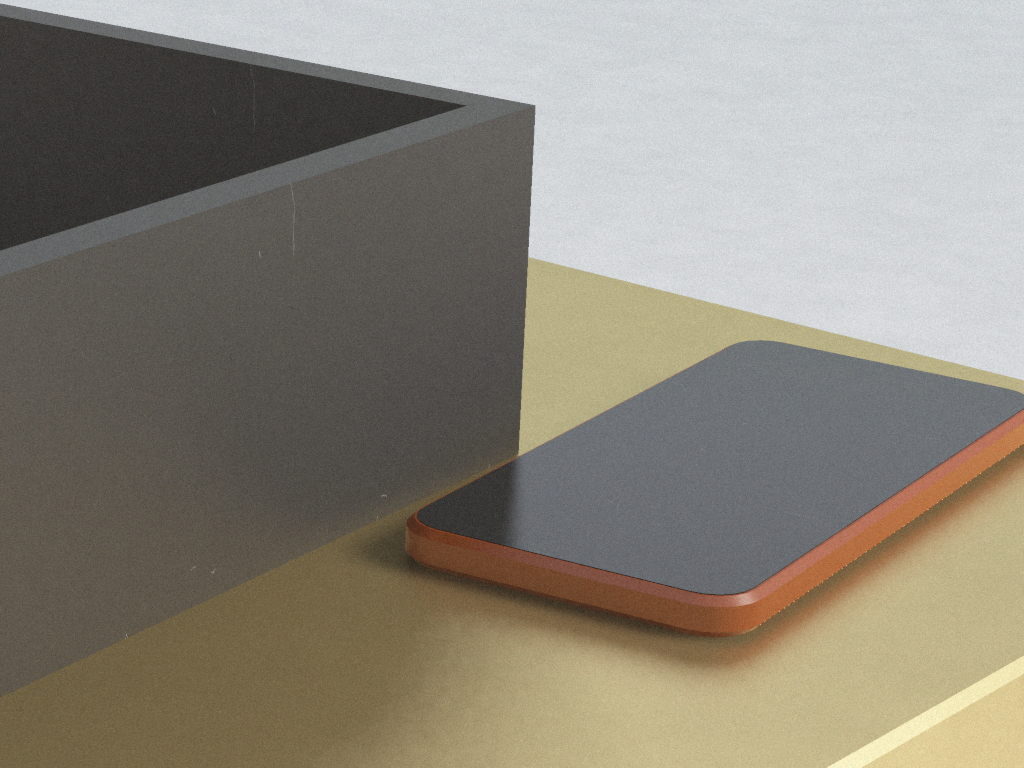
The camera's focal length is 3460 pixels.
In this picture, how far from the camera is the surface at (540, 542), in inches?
It's 25.7 in away.
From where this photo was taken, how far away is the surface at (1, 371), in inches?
I'd estimate 22.6 in.
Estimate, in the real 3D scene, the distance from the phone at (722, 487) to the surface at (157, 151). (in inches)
Straight line: 5.9 in.
